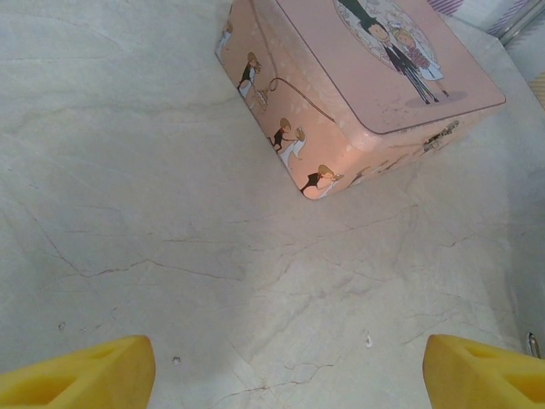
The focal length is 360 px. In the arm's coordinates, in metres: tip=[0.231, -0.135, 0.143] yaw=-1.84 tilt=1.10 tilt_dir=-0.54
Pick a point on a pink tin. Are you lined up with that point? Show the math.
Pink tin: at (355, 86)
Where the gripper would land if it went straight down: (177, 403)
Error right in the picture ≈ 0.072 m
Error up in the picture ≈ 0.190 m
Picture right, in the arm's axes = (cos(yaw), sin(yaw)) = (cos(-1.84), sin(-1.84)) = (-0.266, -0.964)
Picture up, in the arm's axes = (-sin(yaw), cos(yaw)) = (0.964, -0.266)
Move = error right × picture right + error up × picture up = 0.072 × (-0.266, -0.964) + 0.190 × (0.964, -0.266) = (0.164, -0.120) m
Goal = tip + move = (0.231, -0.135) + (0.164, -0.120) = (0.395, -0.255) m
Length of the move = √(0.164² + (-0.120)²) = 0.203 m
Lined up (within 0.02 m)? 0.203 ≥ 0.02, so no
